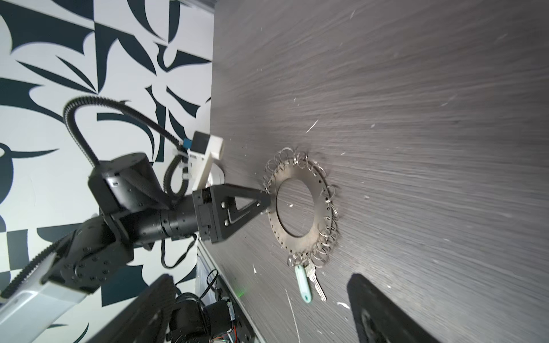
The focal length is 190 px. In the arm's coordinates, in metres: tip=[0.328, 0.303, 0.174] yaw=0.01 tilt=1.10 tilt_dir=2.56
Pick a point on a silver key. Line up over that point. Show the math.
Silver key: at (309, 269)
Where the gripper would land: (403, 235)
Gap right in the picture ~ -0.117 m
Gap up in the picture ~ -0.069 m
Picture right, in the arm's axes = (cos(yaw), sin(yaw)) = (cos(0.01), sin(0.01)) = (1.000, 0.010)
Picture up, in the arm's axes = (-sin(yaw), cos(yaw)) = (-0.010, 1.000)
Move = gap right * picture right + gap up * picture up = -0.117 * (1.000, 0.010) + (-0.069) * (-0.010, 1.000) = (-0.116, -0.070) m
Goal = tip + move = (0.328, 0.303) + (-0.116, -0.070) = (0.212, 0.233) m
Distance to move = sqrt((-0.116)**2 + (-0.070)**2) = 0.135 m
Lined up to begin with (within 0.02 m)? 0.135 >= 0.02, so no
